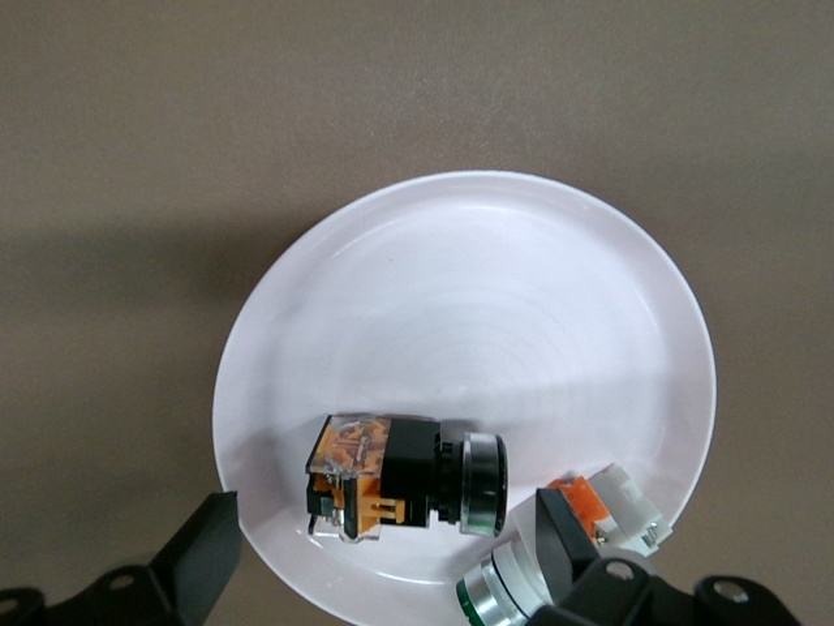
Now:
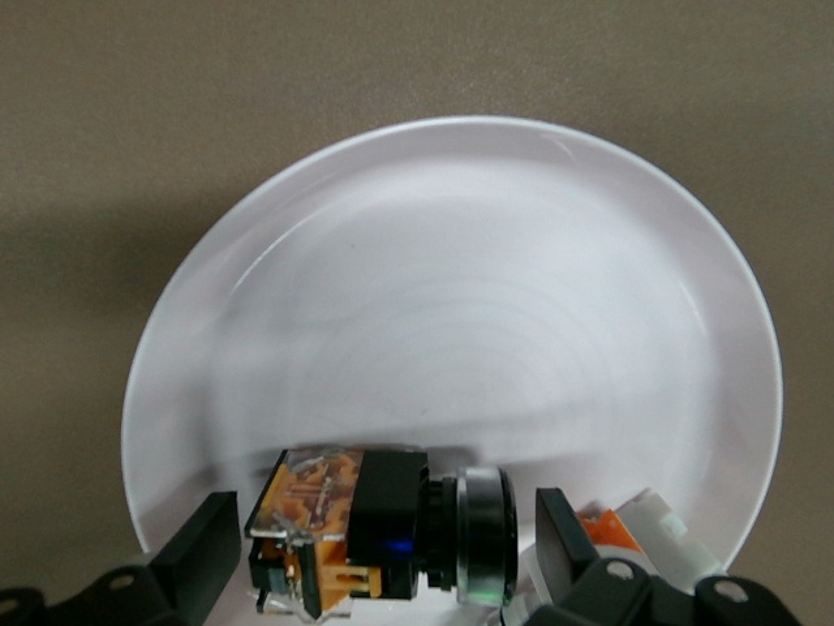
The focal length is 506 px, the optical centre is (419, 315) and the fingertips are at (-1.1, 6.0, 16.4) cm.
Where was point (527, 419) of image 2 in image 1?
[518, 399]
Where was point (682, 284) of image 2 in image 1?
[644, 302]
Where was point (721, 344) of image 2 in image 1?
[673, 348]
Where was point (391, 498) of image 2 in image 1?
[413, 451]
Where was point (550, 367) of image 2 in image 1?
[538, 360]
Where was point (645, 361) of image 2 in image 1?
[614, 359]
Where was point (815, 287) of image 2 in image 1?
[749, 309]
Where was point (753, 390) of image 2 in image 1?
[695, 386]
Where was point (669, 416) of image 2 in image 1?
[631, 403]
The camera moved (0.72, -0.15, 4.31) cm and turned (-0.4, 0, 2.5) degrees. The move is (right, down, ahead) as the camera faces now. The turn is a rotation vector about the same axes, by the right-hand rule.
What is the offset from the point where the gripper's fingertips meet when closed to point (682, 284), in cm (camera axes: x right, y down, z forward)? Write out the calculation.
In image 1: (644, 302)
Lens distortion: small
With the camera's turn undone = (644, 302) rotated by (0.4, 0, -2.5) degrees = (643, 289)
Disparity in x = 643 - 682 = -39 px
Pixels from centre = 643 - 419 = 224 px
Depth = (focal length * move right - pixels from centre * move ahead) / disparity = (506 * 0.72 - 224 * 4.31) / (-39) = (364.32 - 965.44) / (-39) = -601.12 / (-39) = 15.4 cm
Right of the camera = (x - centre x) * depth / focal length = (682 - 419) * 15.4 / 506 = 8.0 cm
Down from the camera = (y - centre y) * depth / focal length = (284 - 315) * 15.4 / 506 = -0.9 cm
Offset = (right, down, depth) - fingertips = (8.0, -0.9, 15.4) - (-1.1, 6.0, 16.4) = (9.1, -6.9, -1.0) cm
Between the fingers? no
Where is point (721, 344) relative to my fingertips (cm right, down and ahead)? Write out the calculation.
In image 1: (673, 348)
Lens distortion: small
With the camera's turn undone = (673, 348) rotated by (0.4, 0, -2.5) degrees = (674, 333)
Disparity in x = 674 - 721 = -47 px
Pixels from centre = 674 - 419 = 255 px
Depth = (focal length * move right - pixels from centre * move ahead) / disparity = (506 * 0.72 - 255 * 4.31) / (-47) = (364.32 - 1099.05) / (-47) = -734.73 / (-47) = 15.6 cm
Right of the camera = (x - centre x) * depth / focal length = (721 - 419) * 15.6 / 506 = 9.3 cm
Down from the camera = (y - centre y) * depth / focal length = (344 - 315) * 15.6 / 506 = 0.9 cm
Offset = (right, down, depth) - fingertips = (9.3, 0.9, 15.6) - (-1.1, 6.0, 16.4) = (10.4, -5.1, -0.8) cm
Between the fingers? no
